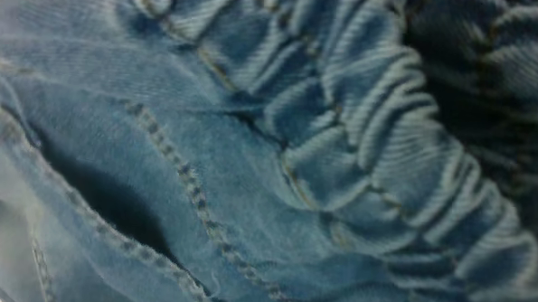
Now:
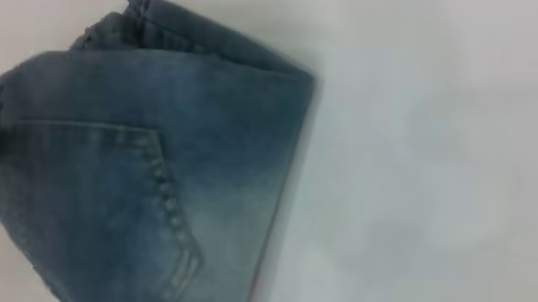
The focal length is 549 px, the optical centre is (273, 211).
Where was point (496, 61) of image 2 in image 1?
out of view
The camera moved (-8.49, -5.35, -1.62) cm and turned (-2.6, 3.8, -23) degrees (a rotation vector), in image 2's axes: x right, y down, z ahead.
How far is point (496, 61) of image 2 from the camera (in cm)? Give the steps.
Same point in image 1: out of view, so can't triangulate
Depth: about 22.6 cm
